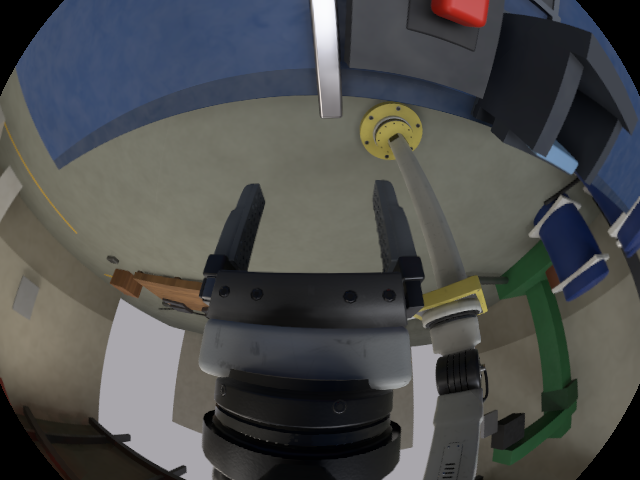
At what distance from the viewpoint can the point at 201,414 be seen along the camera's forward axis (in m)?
6.32

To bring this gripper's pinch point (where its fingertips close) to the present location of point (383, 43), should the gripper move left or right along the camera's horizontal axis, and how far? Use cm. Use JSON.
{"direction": "right", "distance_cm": 5.4}

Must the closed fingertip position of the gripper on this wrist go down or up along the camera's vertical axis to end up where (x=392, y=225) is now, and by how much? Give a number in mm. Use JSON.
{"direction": "down", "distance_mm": 24}

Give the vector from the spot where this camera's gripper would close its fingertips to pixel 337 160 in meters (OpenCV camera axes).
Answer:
(0.110, -0.461, 1.114)

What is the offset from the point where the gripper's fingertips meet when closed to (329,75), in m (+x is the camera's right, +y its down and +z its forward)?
(0.013, -0.158, 0.065)

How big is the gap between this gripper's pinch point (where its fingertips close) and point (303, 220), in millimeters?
1594

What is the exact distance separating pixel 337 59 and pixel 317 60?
2.2 cm

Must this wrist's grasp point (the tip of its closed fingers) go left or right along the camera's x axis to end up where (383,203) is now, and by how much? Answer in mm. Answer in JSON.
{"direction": "right", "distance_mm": 35}

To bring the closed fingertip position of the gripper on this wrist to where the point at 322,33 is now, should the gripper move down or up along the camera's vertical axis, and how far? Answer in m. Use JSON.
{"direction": "up", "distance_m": 0.190}

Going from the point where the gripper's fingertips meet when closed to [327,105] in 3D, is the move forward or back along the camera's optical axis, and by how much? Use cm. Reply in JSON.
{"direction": "forward", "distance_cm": 9.7}

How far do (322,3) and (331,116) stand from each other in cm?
14.7

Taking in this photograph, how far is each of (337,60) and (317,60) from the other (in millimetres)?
22

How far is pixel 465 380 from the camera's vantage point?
0.26m

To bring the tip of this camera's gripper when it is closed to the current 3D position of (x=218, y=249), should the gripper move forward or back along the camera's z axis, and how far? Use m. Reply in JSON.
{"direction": "back", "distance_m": 0.033}

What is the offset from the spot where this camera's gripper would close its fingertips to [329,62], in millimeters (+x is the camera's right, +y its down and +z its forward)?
(12, -168, 51)

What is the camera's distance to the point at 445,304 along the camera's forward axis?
0.34m

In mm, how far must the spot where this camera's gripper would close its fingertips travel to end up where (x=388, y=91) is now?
202

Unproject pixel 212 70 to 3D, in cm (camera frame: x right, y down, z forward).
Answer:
(-13.9, -22.0, 18.6)

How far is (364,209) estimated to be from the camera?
1.58 meters

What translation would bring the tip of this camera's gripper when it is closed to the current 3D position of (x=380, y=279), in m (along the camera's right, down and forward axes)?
(0.022, 0.044, -0.058)
